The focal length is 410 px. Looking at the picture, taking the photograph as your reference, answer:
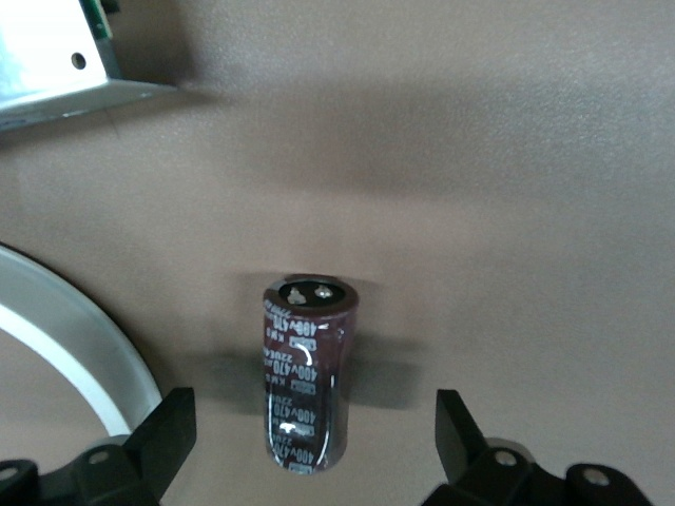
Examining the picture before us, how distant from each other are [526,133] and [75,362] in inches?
6.22

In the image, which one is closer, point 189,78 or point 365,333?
point 189,78

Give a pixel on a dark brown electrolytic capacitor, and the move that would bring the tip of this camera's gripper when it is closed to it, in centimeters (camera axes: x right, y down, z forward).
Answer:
(308, 385), offset (0.0, -2.3, -3.8)

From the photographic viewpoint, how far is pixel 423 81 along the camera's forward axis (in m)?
0.121

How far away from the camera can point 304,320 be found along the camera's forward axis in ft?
0.384

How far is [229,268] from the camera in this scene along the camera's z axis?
142 millimetres

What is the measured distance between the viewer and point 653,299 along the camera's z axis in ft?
0.481

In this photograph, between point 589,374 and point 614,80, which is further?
point 589,374

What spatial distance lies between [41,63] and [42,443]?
0.160 meters

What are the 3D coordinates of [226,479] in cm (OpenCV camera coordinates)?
(-5.0, 9.7, 17.8)

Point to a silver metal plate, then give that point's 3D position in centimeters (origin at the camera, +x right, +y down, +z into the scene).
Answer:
(53, 53), at (-5.9, -4.2, 8.3)

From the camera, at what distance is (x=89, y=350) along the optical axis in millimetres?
133

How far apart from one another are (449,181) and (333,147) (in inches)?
1.53

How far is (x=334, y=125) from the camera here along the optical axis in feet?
0.411

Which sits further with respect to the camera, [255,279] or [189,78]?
[255,279]

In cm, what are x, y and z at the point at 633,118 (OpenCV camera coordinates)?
(9.0, -4.3, 12.5)

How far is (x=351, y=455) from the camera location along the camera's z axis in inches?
6.81

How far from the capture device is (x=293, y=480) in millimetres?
178

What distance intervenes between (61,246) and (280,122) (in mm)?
87
